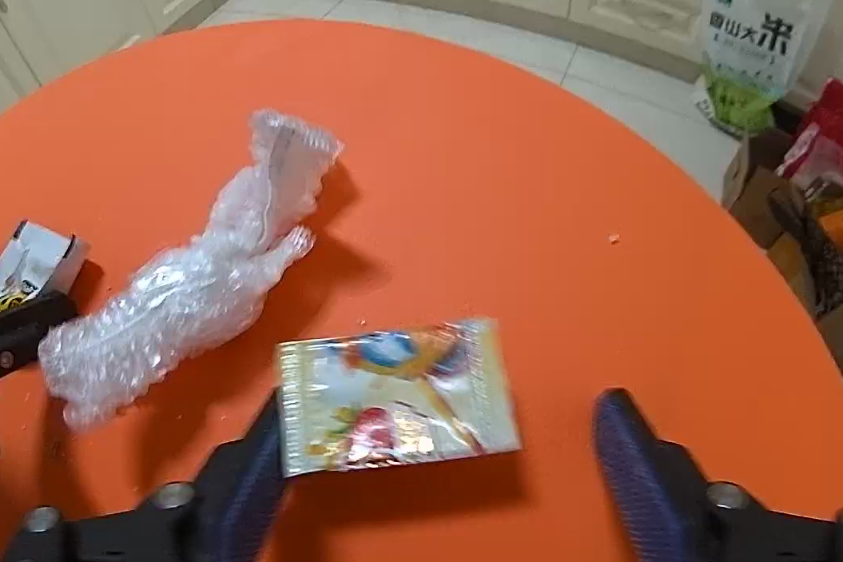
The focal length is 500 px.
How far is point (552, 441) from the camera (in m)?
0.114
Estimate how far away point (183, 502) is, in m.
0.066
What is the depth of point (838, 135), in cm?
74.3
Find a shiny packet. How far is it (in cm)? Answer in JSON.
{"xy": [400, 396], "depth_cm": 9.7}
